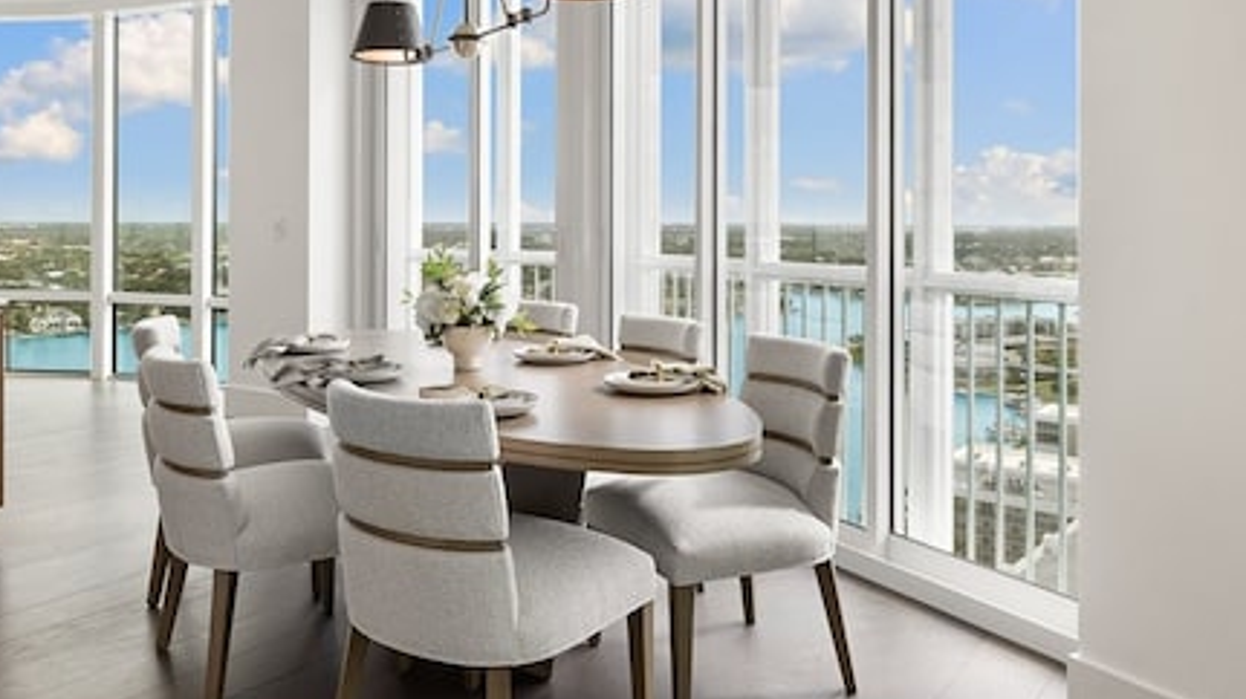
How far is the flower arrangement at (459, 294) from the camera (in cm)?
313.1
